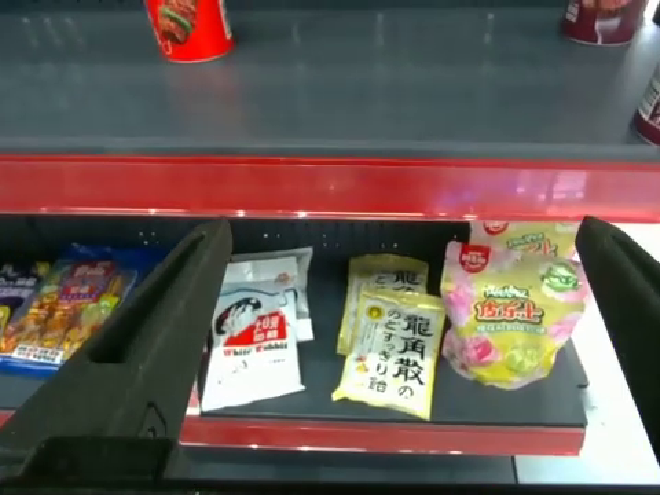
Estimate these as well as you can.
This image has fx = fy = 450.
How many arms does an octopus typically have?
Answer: Eight
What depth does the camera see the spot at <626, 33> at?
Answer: 37.8 cm
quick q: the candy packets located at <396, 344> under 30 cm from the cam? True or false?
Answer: False
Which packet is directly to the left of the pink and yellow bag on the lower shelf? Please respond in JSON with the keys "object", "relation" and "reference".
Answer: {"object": "yellow packet with black characters", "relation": "left of", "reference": "pink and yellow bag"}
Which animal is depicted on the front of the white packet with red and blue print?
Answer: A rabbit
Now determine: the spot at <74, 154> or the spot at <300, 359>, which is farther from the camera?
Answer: The spot at <300, 359>
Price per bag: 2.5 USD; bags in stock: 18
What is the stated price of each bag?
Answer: The stated price of each bag is 2.5 USD.
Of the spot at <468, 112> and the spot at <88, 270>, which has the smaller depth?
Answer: The spot at <468, 112>
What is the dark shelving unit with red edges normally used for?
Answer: Displaying and storing goods
